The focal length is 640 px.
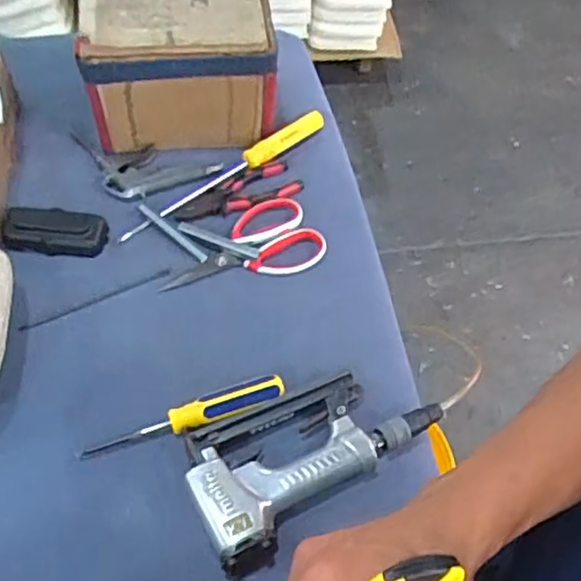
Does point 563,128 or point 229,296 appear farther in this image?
point 563,128

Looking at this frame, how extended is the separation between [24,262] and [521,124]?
176.6 cm

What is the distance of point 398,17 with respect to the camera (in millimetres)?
2245

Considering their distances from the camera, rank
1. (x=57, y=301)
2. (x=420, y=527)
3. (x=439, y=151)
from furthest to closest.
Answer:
(x=439, y=151)
(x=57, y=301)
(x=420, y=527)

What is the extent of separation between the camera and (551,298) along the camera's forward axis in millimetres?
1658

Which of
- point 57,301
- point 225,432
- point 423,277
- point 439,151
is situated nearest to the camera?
point 225,432

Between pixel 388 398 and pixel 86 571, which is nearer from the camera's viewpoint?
pixel 86 571

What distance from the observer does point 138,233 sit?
2.405ft

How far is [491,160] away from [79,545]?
69.89 inches

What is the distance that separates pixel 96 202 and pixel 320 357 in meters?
0.319

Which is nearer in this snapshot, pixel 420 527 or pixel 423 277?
pixel 420 527

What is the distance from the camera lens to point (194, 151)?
816 millimetres

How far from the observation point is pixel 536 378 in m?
1.523

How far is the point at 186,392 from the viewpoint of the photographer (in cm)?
61.6

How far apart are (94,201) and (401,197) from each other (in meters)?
1.239

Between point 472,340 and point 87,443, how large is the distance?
1.181m

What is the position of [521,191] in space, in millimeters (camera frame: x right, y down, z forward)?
(661, -272, 1893)

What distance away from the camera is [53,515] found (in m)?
0.539

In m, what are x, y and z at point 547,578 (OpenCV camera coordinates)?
(0.150, 0.168, 0.350)

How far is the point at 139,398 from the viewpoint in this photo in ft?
1.991

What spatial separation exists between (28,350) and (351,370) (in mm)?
328

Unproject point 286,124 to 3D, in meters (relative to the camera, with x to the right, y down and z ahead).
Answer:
(-0.005, -0.199, 0.823)
